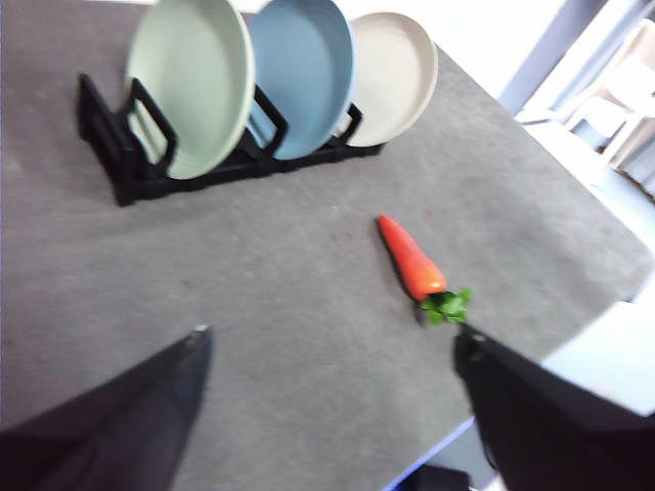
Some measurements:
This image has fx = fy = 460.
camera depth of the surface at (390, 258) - 0.592 m.
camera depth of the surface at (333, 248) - 0.564 m.
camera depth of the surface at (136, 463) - 0.091 m.
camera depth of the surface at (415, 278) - 0.549 m.
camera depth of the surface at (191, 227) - 0.502 m.
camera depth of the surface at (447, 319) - 0.536 m.
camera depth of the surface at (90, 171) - 0.499 m.
